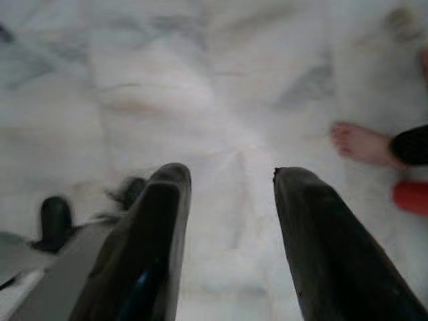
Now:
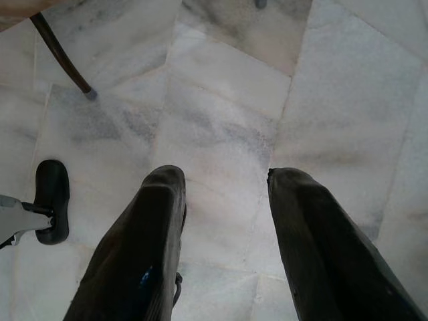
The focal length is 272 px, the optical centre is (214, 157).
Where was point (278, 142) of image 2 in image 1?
[207, 18]
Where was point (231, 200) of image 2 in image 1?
[185, 88]
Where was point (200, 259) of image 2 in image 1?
[178, 154]
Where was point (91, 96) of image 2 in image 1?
[8, 38]
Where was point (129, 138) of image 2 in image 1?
[63, 65]
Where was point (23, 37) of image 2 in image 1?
out of view
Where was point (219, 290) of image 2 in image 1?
[208, 175]
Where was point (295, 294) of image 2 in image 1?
on the gripper
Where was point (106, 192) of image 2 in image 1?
[63, 124]
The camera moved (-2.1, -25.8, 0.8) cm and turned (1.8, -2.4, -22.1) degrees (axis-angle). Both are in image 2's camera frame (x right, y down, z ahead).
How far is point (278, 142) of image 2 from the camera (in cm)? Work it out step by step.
Same point in image 1: (207, 18)
Lens distortion: small
With the camera's turn undone = (207, 18) rotated by (-1.8, 2.4, 22.1) degrees = (269, 38)
Parallax in y = 38 - 142 = -104 px
Pixels from centre = 38 - 157 = -119 px
Depth = (focal length * move down - pixels from centre * move ahead) / parallax = (272 * (-25.8) - (-119) * 0.8) / (-104) = (-7017.6 - (-95.2)) / (-104) = -6922.4 / (-104) = 66.6 cm
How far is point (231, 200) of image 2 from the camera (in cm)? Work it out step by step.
Same point in image 1: (185, 88)
Lens distortion: small
With the camera's turn undone = (185, 88) rotated by (-1.8, 2.4, 22.1) degrees = (223, 93)
Parallax in y = 93 - 200 = -107 px
Pixels from centre = 93 - 157 = -64 px
Depth = (focal length * move down - pixels from centre * move ahead) / parallax = (272 * (-25.8) - (-64) * 0.8) / (-107) = (-7017.6 - (-51.2)) / (-107) = -6966.4 / (-107) = 65.1 cm
